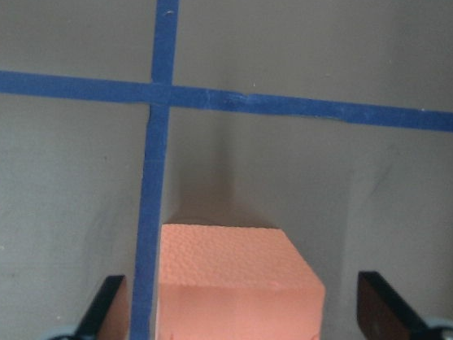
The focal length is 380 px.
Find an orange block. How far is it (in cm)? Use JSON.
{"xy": [236, 283], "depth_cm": 12.8}
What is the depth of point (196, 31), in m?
0.174
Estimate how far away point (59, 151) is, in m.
0.177
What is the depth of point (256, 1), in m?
0.174
